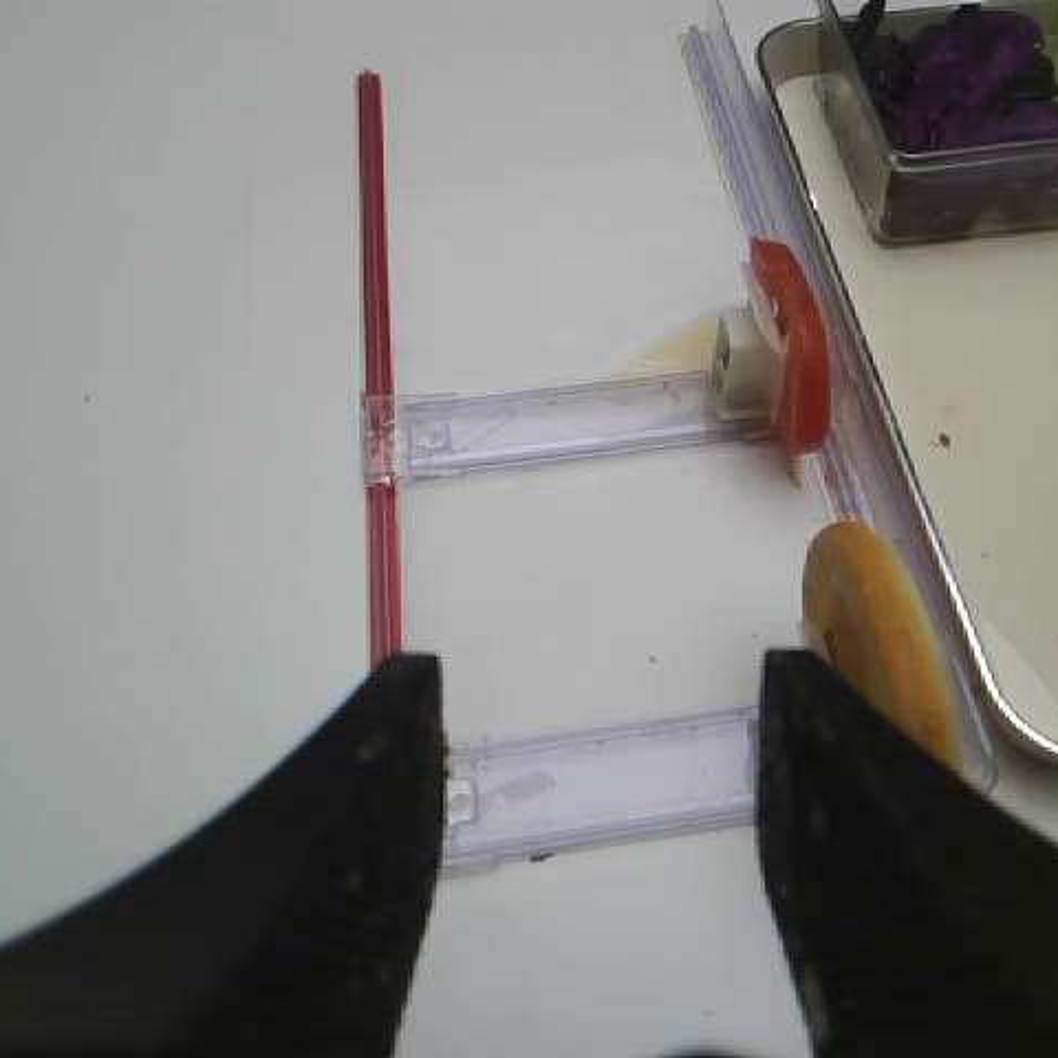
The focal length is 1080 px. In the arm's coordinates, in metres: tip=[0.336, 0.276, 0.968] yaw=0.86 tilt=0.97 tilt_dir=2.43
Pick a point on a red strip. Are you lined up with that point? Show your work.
Red strip: pixel (384, 538)
Spot straight below the gripper: (592, 1019)
Offset right in the picture ≈ -0.073 m
Offset up in the picture ≈ 0.154 m
Picture right, in the arm's axes = (cos(yaw), sin(yaw)) = (cos(0.86), sin(0.86)) = (0.652, 0.758)
Picture up, in the arm's axes = (-sin(yaw), cos(yaw)) = (-0.758, 0.652)
Move = offset right × picture right + offset up × picture up = -0.073 × (0.652, 0.758) + 0.154 × (-0.758, 0.652) = (-0.164, 0.045) m
New position = tip + move = (0.336, 0.276) + (-0.164, 0.045) = (0.172, 0.321) m
Length of the move = √((-0.164)² + 0.045²) = 0.170 m
Lined up (within 0.02 m)? 0.170 ≥ 0.02, so no
